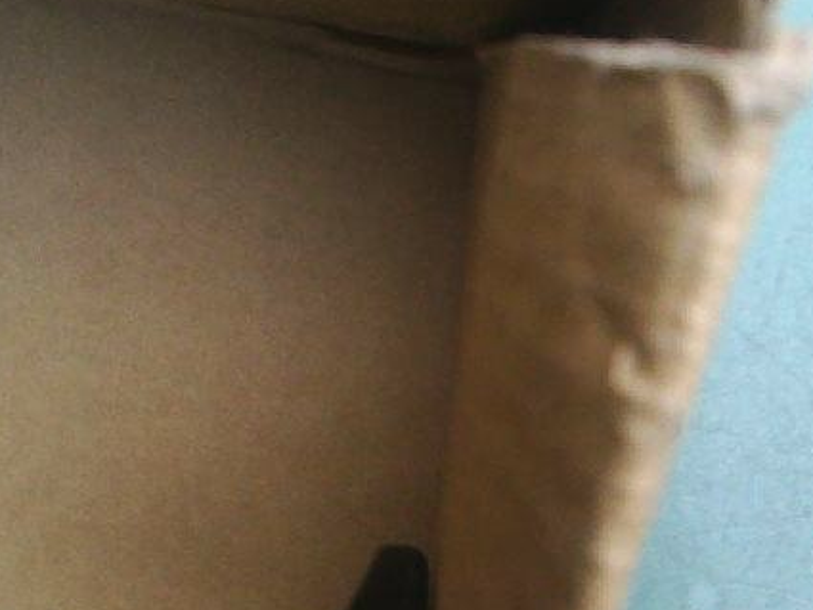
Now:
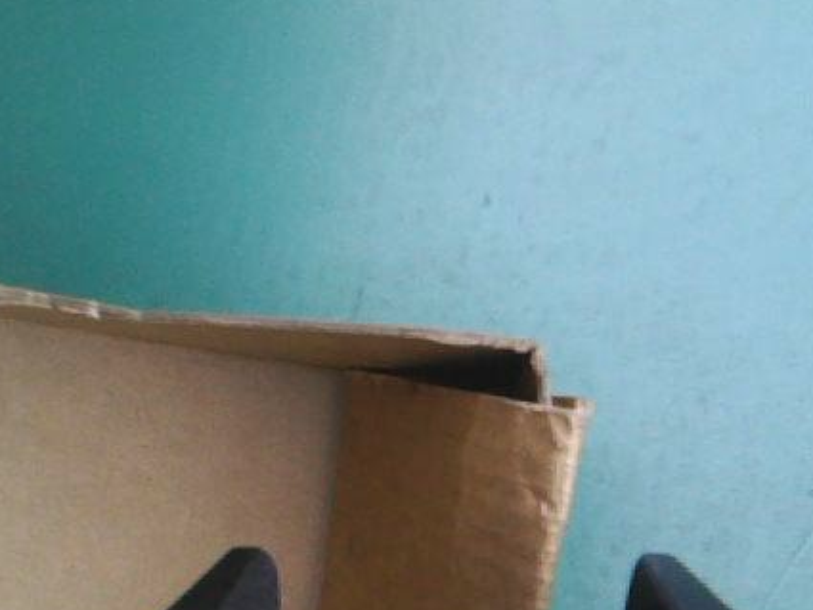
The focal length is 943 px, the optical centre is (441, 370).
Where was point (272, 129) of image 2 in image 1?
out of view
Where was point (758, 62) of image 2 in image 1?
out of view
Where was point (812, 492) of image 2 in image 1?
out of view
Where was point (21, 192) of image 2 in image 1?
out of view
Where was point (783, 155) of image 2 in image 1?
out of view
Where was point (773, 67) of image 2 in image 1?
out of view
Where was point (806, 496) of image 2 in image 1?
out of view
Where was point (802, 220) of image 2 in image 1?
out of view
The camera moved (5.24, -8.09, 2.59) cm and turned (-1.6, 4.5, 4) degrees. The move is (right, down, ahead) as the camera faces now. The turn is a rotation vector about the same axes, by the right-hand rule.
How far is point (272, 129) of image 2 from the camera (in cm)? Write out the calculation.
In image 1: out of view, so can't triangulate
Depth by eye: about 23.9 cm
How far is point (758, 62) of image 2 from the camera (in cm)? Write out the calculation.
In image 1: out of view, so can't triangulate
Depth by eye: about 24.0 cm
